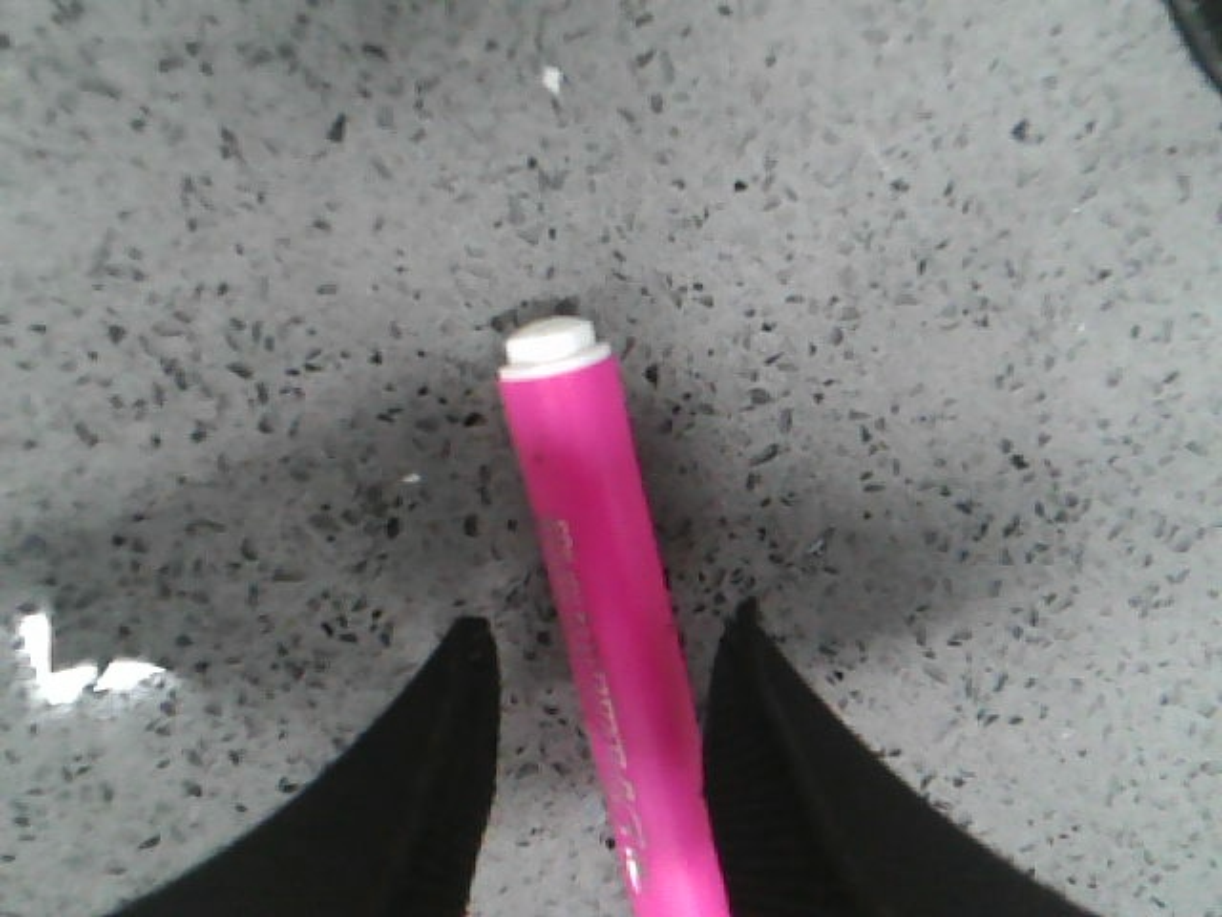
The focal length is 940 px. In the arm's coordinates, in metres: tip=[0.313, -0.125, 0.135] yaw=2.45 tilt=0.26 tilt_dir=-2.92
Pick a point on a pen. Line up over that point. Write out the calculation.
Pen: pixel (583, 554)
Going straight down, the gripper lands at: (596, 658)
Error right in the image ≈ -0.003 m
Error up in the image ≈ 0.014 m
Image right, in the arm's axes = (cos(yaw), sin(yaw)) = (cos(2.45), sin(2.45)) = (-0.770, 0.638)
Image up, in the arm's axes = (-sin(yaw), cos(yaw)) = (-0.638, -0.770)
Move = error right · image right + error up · image up = -0.003 · (-0.770, 0.638) + 0.014 · (-0.638, -0.770) = (-0.007, -0.013) m
New position = tip + move = (0.313, -0.125) + (-0.007, -0.013) = (0.306, -0.138) m
Distance to move = √((-0.007)² + (-0.013)²) = 0.015 m
Lined up before the move (within 0.02 m)? 0.015 < 0.02, so yes
